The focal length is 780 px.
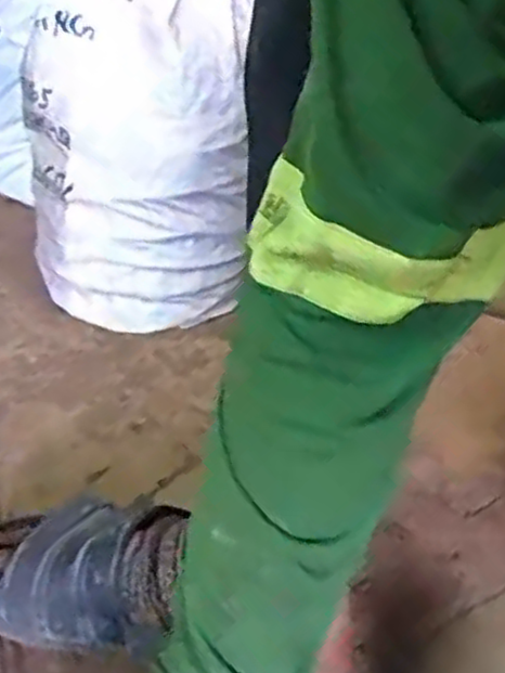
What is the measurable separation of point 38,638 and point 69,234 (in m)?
0.505

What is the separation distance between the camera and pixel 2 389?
81.7 cm

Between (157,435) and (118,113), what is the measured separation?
1.120ft

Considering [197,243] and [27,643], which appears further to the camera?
[197,243]

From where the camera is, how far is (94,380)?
0.838 meters

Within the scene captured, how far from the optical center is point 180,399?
0.798m

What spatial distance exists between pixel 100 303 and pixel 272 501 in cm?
61.1

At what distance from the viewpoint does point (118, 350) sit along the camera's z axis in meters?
0.886

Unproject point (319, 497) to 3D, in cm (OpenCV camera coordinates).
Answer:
(3.0, 7.3, 35.8)

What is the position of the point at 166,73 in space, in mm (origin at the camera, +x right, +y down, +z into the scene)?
(-90, -275, 809)

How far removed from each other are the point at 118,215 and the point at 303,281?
563mm

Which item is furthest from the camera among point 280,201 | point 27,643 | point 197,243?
point 197,243

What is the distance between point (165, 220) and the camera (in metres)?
0.862

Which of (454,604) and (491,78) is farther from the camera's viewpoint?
(454,604)

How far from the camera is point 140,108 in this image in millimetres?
815

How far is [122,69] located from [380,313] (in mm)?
588

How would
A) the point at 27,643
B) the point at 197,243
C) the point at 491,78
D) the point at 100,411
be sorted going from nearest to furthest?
the point at 491,78, the point at 27,643, the point at 100,411, the point at 197,243

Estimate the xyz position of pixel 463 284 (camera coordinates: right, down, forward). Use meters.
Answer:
(0.090, -0.022, 0.328)

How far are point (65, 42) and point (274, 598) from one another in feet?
2.263

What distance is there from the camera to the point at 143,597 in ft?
1.640

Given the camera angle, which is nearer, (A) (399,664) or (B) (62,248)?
(A) (399,664)

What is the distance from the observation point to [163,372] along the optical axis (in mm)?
846

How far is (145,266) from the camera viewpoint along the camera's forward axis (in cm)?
88.9
